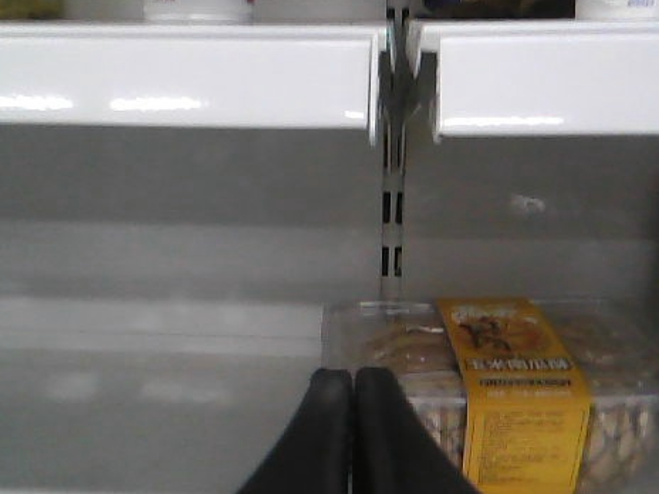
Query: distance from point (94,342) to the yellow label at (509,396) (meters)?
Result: ~0.427 m.
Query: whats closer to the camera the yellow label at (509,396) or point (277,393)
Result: The yellow label at (509,396).
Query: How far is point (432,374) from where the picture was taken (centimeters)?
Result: ~44.7 cm.
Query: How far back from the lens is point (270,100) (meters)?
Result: ~0.257 m.
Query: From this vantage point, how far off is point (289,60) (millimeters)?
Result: ~256 mm.
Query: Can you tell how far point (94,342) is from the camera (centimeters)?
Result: ~68.6 cm.
